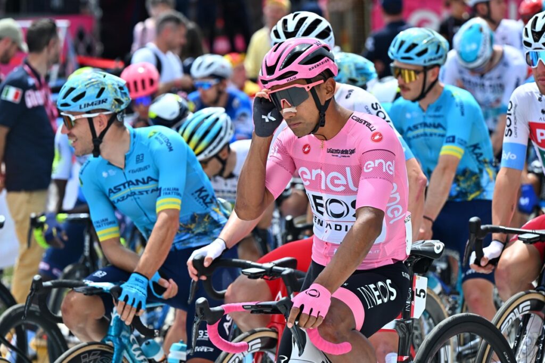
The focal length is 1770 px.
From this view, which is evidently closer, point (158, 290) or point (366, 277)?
point (366, 277)

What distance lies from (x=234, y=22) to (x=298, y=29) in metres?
19.1

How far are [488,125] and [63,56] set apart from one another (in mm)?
10641

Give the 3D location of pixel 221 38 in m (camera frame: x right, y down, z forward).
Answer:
(-0.89, -2.47, 30.55)

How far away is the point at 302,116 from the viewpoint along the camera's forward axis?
303 inches

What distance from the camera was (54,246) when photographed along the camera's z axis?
46.1 feet

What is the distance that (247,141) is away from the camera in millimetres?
14687

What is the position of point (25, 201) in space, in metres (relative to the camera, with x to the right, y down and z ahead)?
(-2.23, 0.18, 15.95)

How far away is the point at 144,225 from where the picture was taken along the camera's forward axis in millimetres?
10922

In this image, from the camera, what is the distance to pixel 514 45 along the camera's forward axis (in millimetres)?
18656

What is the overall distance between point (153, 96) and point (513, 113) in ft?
29.3

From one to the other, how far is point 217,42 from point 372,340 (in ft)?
71.8

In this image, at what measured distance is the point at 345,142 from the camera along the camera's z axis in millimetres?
7879

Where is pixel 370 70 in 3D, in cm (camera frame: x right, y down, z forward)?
(76, -85, 1362)

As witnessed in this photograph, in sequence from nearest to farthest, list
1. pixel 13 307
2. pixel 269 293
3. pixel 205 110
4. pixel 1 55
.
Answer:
pixel 269 293 → pixel 13 307 → pixel 205 110 → pixel 1 55

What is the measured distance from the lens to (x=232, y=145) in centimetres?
1432

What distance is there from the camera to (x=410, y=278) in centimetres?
847

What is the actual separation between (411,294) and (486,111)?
28.6 ft

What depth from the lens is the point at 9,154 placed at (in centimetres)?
1577

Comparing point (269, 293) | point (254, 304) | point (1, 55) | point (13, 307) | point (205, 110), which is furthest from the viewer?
point (1, 55)

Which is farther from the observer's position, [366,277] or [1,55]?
[1,55]

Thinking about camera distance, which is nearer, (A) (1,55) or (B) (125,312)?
(B) (125,312)

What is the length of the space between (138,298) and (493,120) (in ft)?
26.5
